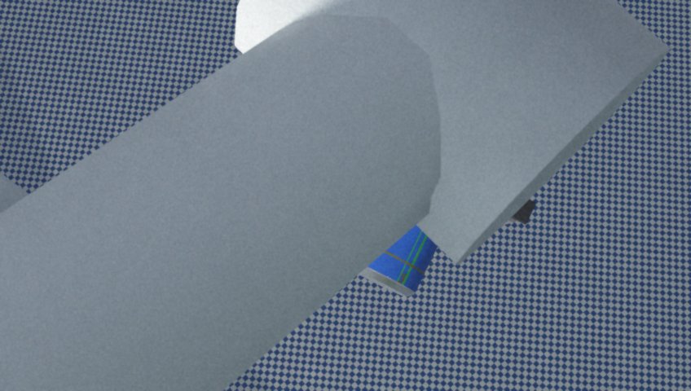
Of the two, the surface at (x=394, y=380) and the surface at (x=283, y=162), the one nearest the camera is the surface at (x=283, y=162).
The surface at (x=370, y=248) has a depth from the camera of 24.8 centimeters.
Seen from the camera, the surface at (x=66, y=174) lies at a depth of 23.0 centimeters.
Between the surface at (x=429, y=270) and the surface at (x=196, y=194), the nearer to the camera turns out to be the surface at (x=196, y=194).
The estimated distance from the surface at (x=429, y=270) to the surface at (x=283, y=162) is 145.0 centimeters.
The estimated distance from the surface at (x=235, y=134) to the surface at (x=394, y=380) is 142.6 centimeters.
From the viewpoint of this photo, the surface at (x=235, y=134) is 22.5 centimeters away.
